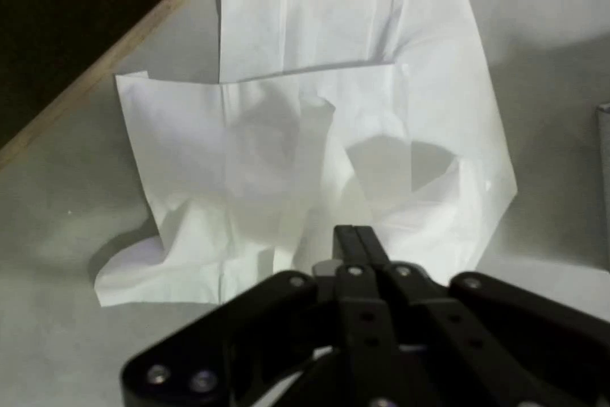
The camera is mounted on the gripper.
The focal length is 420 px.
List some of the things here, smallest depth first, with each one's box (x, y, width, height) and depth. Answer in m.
1. white tissue paper: [220, 0, 297, 284], 0.236 m
2. white tissue paper: [95, 64, 316, 242], 0.271 m

